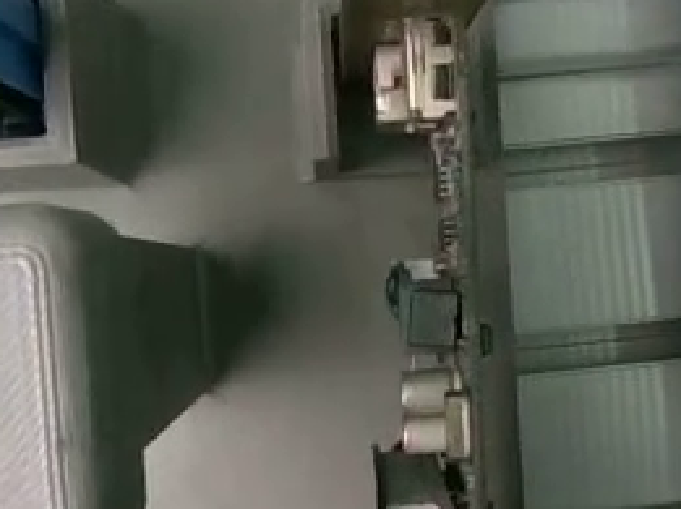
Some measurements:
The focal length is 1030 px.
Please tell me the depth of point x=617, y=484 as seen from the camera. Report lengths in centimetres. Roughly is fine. 22 cm
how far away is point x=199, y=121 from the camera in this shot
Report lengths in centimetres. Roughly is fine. 22 cm
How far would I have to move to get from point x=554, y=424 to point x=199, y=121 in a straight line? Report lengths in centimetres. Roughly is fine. 10 cm
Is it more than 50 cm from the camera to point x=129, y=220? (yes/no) no
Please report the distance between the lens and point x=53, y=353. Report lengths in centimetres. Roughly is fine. 7 cm
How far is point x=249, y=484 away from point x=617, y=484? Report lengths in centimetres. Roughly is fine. 8 cm
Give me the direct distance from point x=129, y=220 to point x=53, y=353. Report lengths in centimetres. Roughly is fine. 14 cm
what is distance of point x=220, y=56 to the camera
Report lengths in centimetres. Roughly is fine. 22 cm
